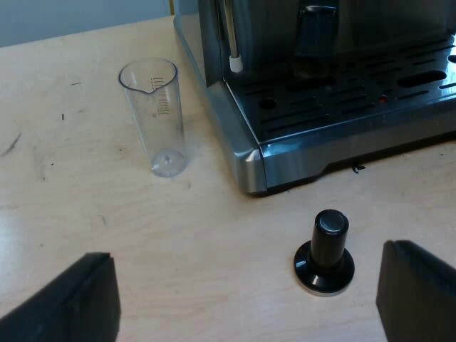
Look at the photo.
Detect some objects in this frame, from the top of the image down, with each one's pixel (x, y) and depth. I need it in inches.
- clear plastic measuring cup: [150, 85]; 16.1 in
- silver espresso machine: [293, 90]; 17.9 in
- black coffee tamper: [323, 264]; 13.6 in

